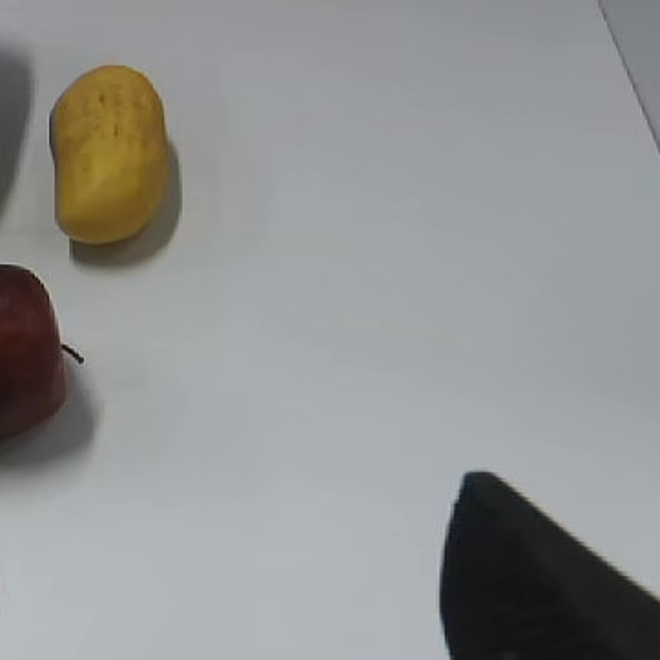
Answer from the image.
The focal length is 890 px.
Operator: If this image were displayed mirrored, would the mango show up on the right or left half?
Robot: Right.
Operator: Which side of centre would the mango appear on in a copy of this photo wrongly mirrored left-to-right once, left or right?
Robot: Right.
